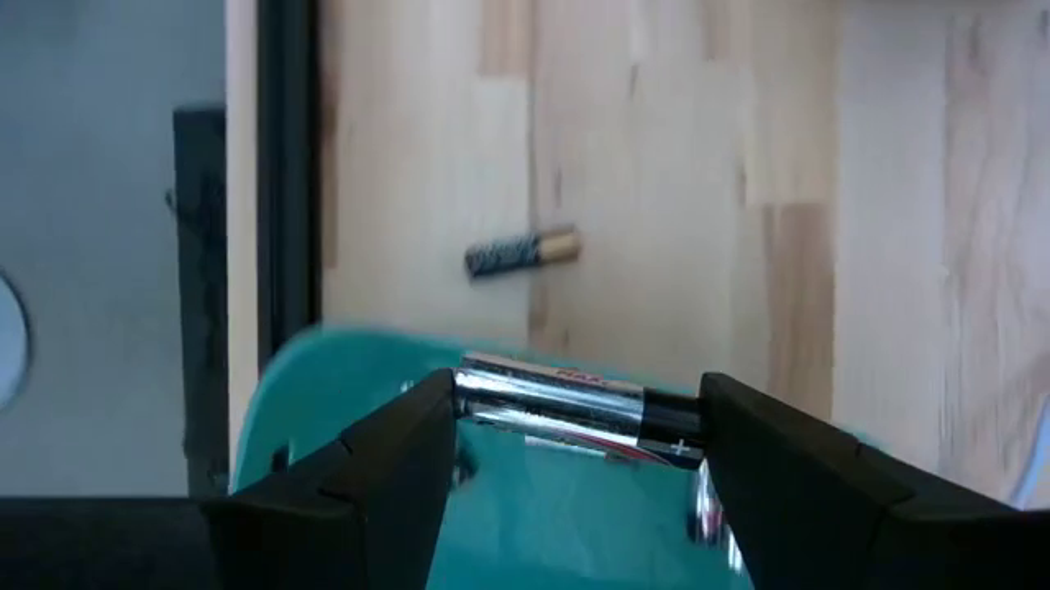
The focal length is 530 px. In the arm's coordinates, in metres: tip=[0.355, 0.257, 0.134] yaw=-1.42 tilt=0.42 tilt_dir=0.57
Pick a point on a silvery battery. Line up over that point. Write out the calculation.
Silvery battery: pixel (558, 394)
Spot straight below the gripper: (579, 393)
Offset right in the picture ≈ -0.002 m
Offset up in the picture ≈ 0.001 m
Picture right, in the arm's axes = (cos(yaw), sin(yaw)) = (cos(-1.42), sin(-1.42)) = (0.150, -0.989)
Picture up, in the arm's axes = (-sin(yaw), cos(yaw)) = (0.989, 0.150)
Move = offset right * picture right + offset up * picture up = -0.002 * (0.150, -0.989) + 0.001 * (0.989, 0.150) = (0.001, 0.002) m
New position = tip + move = (0.355, 0.257) + (0.001, 0.002) = (0.356, 0.259) m
Distance to move = sqrt(0.001^2 + 0.002^2) = 0.002 m
Lined up before moving (within 0.02 m)? 0.002 < 0.02, so yes
